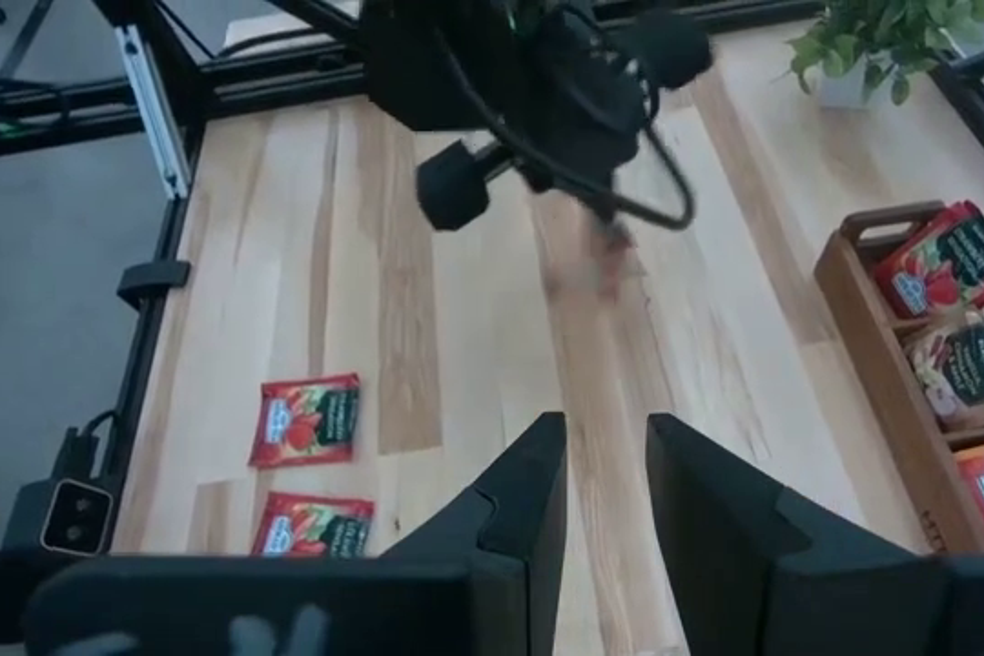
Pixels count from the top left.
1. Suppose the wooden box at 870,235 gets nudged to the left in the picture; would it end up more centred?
yes
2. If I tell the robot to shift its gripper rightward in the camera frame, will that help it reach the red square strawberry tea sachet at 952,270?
yes
